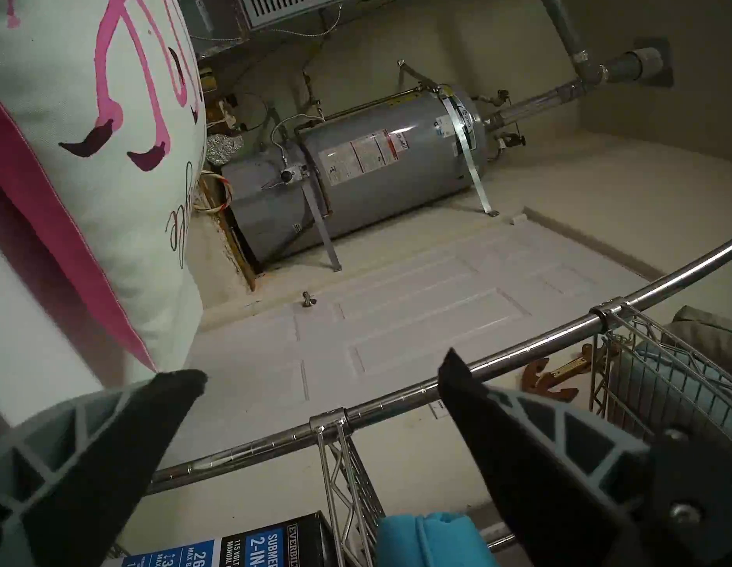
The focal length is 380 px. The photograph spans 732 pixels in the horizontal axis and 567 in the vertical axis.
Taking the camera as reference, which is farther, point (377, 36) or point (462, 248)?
point (377, 36)

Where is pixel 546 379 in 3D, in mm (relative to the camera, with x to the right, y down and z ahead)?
(473, 248, 992)

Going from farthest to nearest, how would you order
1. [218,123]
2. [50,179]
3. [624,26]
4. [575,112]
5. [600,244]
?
[575,112] → [624,26] → [218,123] → [600,244] → [50,179]

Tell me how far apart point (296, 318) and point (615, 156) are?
2.105 metres

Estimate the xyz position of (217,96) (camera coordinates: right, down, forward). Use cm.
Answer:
(-76.1, -98.4, 182.9)

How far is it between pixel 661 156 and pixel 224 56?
2.462 m

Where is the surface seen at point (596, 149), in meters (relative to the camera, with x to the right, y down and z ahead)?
(1.510, -0.862, 2.391)

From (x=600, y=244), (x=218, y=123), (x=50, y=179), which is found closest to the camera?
(x=50, y=179)

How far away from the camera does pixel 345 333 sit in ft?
4.916

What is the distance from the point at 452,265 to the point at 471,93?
1430 mm

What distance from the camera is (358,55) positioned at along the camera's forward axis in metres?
2.199

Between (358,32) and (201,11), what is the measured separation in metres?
1.004

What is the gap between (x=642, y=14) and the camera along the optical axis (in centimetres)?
185.1

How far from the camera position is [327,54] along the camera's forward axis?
2.145 m

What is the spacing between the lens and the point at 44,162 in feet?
0.658

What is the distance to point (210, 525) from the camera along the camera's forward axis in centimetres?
86.4

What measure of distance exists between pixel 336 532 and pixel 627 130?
3008 millimetres

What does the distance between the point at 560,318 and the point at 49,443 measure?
1379mm

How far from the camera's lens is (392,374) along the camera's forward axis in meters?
1.232

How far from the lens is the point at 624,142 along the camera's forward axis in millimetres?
2364

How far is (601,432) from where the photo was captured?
0.072 metres

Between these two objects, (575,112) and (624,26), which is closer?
(624,26)

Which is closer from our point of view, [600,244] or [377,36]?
[600,244]
